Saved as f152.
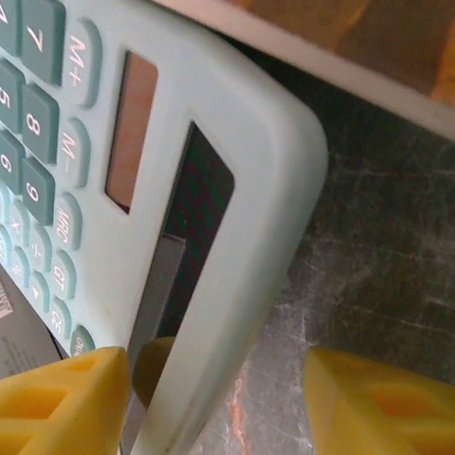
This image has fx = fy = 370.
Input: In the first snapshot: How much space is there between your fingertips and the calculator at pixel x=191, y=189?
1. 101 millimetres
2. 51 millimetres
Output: 2
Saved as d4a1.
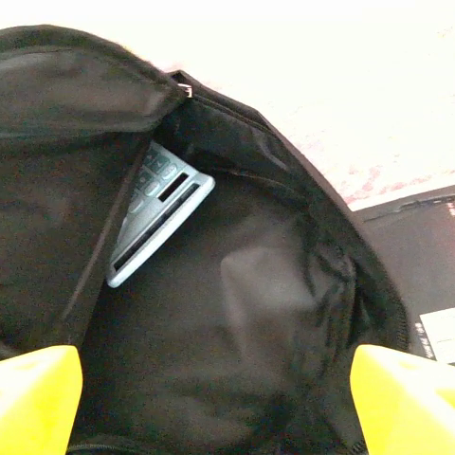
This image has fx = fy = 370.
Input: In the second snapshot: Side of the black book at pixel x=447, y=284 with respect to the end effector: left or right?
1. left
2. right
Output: 2
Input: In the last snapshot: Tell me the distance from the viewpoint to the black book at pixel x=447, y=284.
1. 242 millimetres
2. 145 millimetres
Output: 1
